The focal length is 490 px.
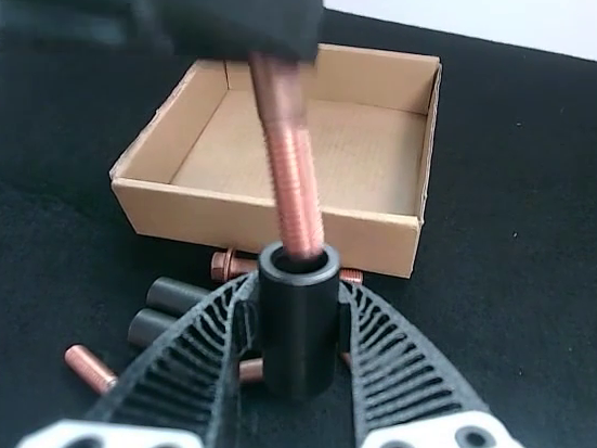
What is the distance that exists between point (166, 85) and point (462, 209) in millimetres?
243

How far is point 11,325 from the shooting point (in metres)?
0.25

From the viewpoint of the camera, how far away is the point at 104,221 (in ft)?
0.95

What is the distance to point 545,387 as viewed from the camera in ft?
0.69

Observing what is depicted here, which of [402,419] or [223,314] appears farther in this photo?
[223,314]

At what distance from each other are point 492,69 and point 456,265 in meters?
0.20

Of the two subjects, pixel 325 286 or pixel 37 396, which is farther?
pixel 37 396

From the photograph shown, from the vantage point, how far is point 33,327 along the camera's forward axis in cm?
24.6

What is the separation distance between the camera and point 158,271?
0.868ft

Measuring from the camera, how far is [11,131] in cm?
35.1

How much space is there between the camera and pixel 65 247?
0.28 metres

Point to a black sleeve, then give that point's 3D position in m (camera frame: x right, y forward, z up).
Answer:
(296,325), at (0.000, 0.120, -0.025)

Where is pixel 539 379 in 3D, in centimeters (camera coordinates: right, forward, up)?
(10.7, 21.3, -6.9)

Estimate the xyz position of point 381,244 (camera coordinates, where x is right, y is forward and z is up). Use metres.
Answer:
(0.040, 0.234, -0.010)

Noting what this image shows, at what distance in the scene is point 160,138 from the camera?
292 mm

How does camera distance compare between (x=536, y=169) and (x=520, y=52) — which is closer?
(x=536, y=169)

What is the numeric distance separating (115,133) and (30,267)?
114 millimetres

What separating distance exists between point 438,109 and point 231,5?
301mm
